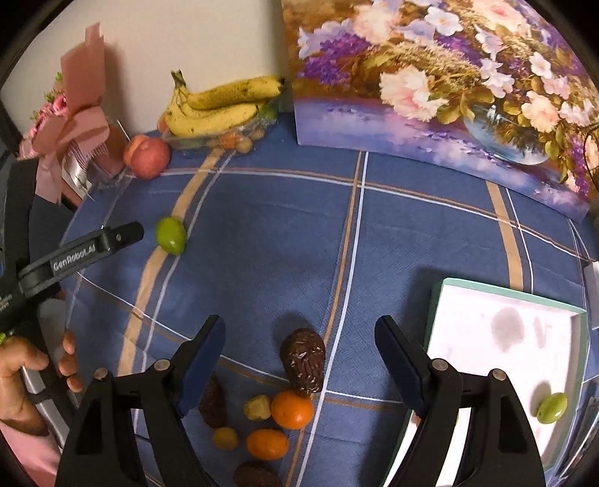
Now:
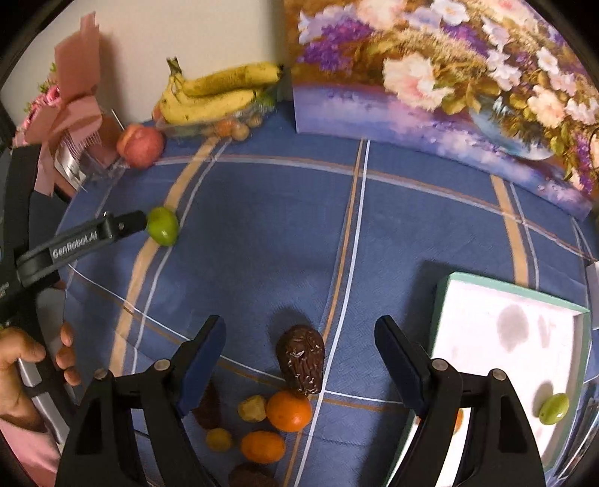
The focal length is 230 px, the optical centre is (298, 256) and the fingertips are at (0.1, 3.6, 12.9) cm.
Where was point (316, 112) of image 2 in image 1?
[316, 125]
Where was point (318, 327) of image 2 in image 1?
[319, 331]
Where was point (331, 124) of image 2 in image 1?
[330, 137]
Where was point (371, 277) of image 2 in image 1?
[370, 281]
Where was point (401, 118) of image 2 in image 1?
[398, 129]
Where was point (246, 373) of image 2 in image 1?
[250, 374]
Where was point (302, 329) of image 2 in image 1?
[304, 332]
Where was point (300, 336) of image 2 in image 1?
[302, 338]
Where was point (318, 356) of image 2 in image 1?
[319, 357]
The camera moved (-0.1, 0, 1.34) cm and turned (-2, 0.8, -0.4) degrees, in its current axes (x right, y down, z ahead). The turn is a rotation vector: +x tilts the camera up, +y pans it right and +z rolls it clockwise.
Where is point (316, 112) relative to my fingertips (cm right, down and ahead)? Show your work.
In image 1: (316, 125)
Lens distortion: too large to triangulate
Estimated depth ≈ 25.7 cm
Right of the camera ≈ 2.3 cm
Down from the camera ≈ -18.8 cm
From the fingertips = (right, down, depth) - fingertips = (2.3, -18.8, 25.7) - (0.1, 3.6, 12.9) = (2.2, -22.4, 12.8) cm
Would closing now pinch that exact spot? no
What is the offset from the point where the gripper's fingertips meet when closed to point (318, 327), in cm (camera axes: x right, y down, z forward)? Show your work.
In image 1: (319, 331)
Lens distortion: small
Without the rotation = (319, 331) rotated by (2, -0.8, 0.4) degrees = (315, 322)
Parallax in y = 322 - 327 = -5 px, too small to triangulate
Estimated depth ≈ 18.9 cm
Right of the camera ≈ 1.7 cm
Down from the camera ≈ 6.1 cm
From the fingertips = (right, down, depth) - fingertips = (1.7, 6.1, 18.9) - (0.1, 3.6, 12.9) = (1.6, 2.5, 6.0) cm
Would closing now pinch that exact spot? no
